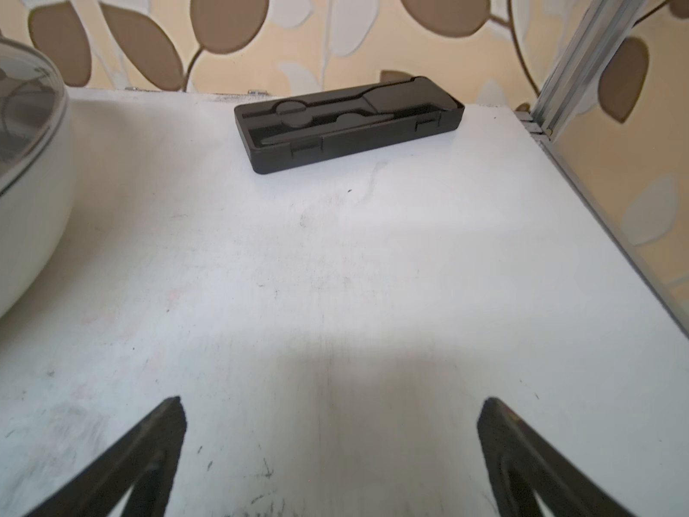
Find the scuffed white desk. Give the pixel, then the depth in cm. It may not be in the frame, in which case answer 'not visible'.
(358, 269), 21.4 cm
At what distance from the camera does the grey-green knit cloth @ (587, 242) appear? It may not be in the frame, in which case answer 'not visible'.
not visible
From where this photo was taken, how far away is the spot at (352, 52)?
~37.8 cm
